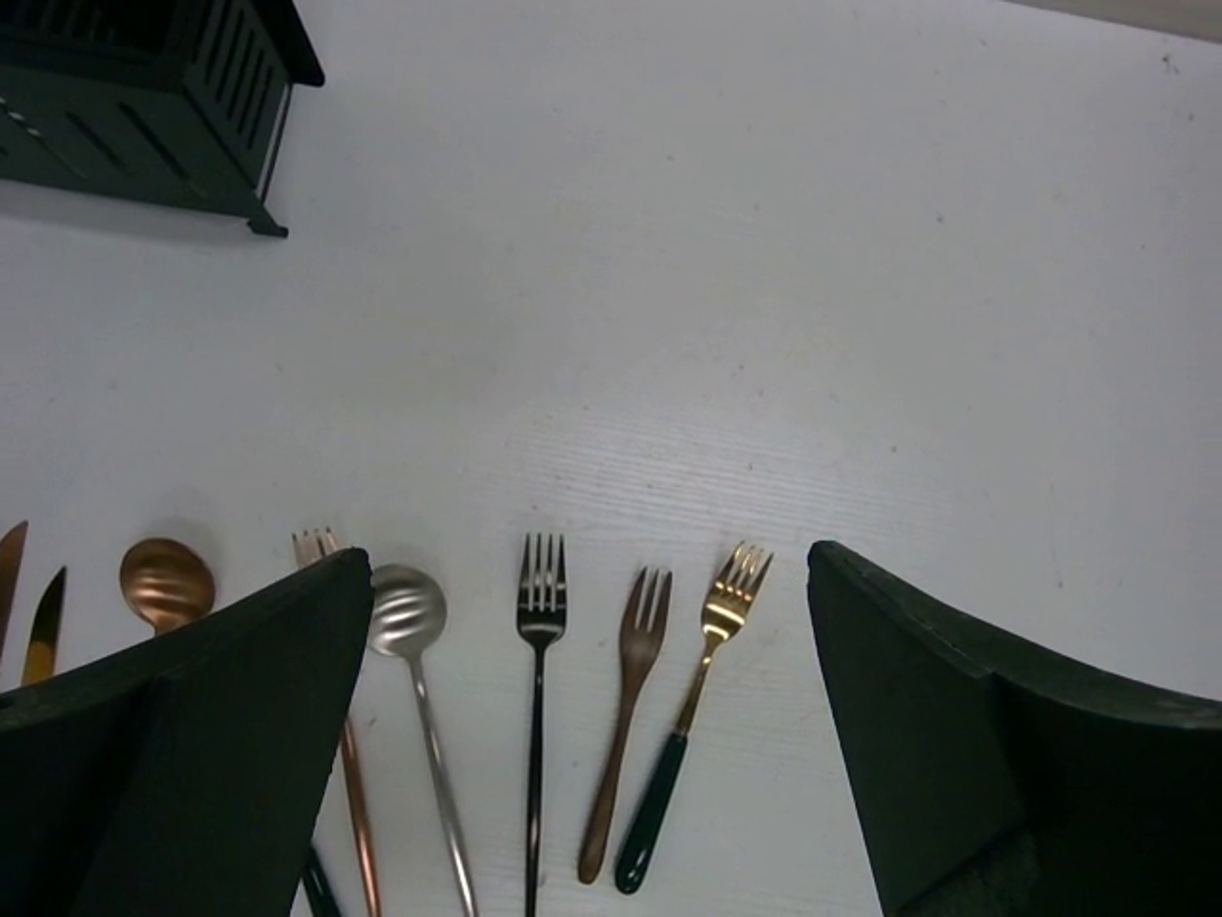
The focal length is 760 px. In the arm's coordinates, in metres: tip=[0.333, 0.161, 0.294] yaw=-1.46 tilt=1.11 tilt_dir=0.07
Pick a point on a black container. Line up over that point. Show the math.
Black container: at (138, 100)
Where the gripper would land: (567, 614)
Error right in the image ≈ -0.186 m
Error up in the image ≈ 0.209 m
Image right, in the arm's axes = (cos(yaw), sin(yaw)) = (cos(-1.46), sin(-1.46)) = (0.111, -0.994)
Image up, in the arm's axes = (-sin(yaw), cos(yaw)) = (0.994, 0.111)
Move = error right × image right + error up × image up = -0.186 × (0.111, -0.994) + 0.209 × (0.994, 0.111) = (0.187, 0.208) m
New position = tip + move = (0.333, 0.161) + (0.187, 0.208) = (0.520, 0.369) m
Length of the move = √(0.187² + 0.208²) = 0.280 m
Lined up to begin with (within 0.02 m)? 0.280 ≥ 0.02, so no
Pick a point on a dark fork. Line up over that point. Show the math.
Dark fork: at (545, 583)
Where the gripper would land: (567, 614)
Error right in the image ≈ -0.013 m
Error up in the image ≈ 0.017 m
Image right, in the arm's axes = (cos(yaw), sin(yaw)) = (cos(-1.46), sin(-1.46)) = (0.111, -0.994)
Image up, in the arm's axes = (-sin(yaw), cos(yaw)) = (0.994, 0.111)
Move = error right × image right + error up × image up = -0.013 × (0.111, -0.994) + 0.017 × (0.994, 0.111) = (0.015, 0.015) m
New position = tip + move = (0.333, 0.161) + (0.015, 0.015) = (0.348, 0.176) m
Length of the move = √(0.015² + 0.015²) = 0.021 m
Lined up to begin with (within 0.02 m)? 0.021 ≥ 0.02, so no
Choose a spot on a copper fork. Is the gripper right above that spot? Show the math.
Copper fork: at (642, 629)
Where the gripper would land: (567, 614)
Error right in the image ≈ 0.039 m
Error up in the image ≈ -0.008 m
Image right, in the arm's axes = (cos(yaw), sin(yaw)) = (cos(-1.46), sin(-1.46)) = (0.111, -0.994)
Image up, in the arm's axes = (-sin(yaw), cos(yaw)) = (0.994, 0.111)
Move = error right × image right + error up × image up = 0.039 × (0.111, -0.994) + (-0.008) × (0.994, 0.111) = (-0.004, -0.040) m
New position = tip + move = (0.333, 0.161) + (-0.004, -0.040) = (0.329, 0.121) m
Length of the move = √((-0.004)² + (-0.040)²) = 0.040 m
Lined up (within 0.02 m)? 0.040 ≥ 0.02, so no
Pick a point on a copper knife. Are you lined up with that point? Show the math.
Copper knife: at (44, 639)
Where the gripper would land: (567, 614)
Error right in the image ≈ -0.270 m
Error up in the image ≈ -0.012 m
Image right, in the arm's axes = (cos(yaw), sin(yaw)) = (cos(-1.46), sin(-1.46)) = (0.111, -0.994)
Image up, in the arm's axes = (-sin(yaw), cos(yaw)) = (0.994, 0.111)
Move = error right × image right + error up × image up = -0.270 × (0.111, -0.994) + (-0.012) × (0.994, 0.111) = (-0.042, 0.267) m
New position = tip + move = (0.333, 0.161) + (-0.042, 0.267) = (0.291, 0.428) m
Length of the move = √((-0.042)² + 0.267²) = 0.270 m
Lined up (within 0.02 m)? 0.270 ≥ 0.02, so no
